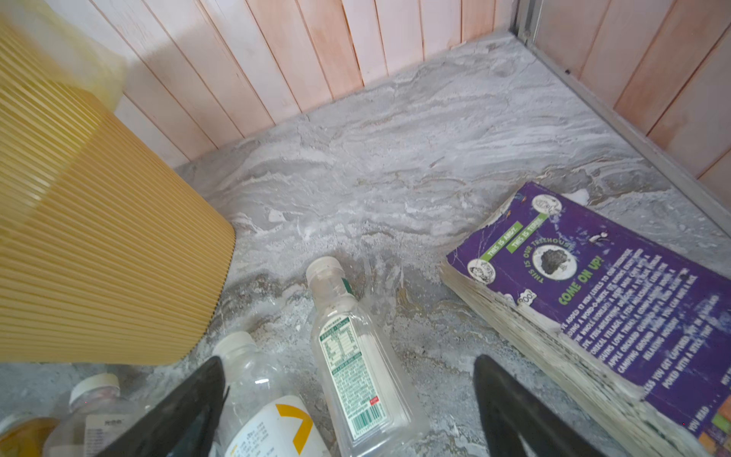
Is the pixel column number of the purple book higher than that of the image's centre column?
Yes
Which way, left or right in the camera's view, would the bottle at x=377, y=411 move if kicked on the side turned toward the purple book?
Left
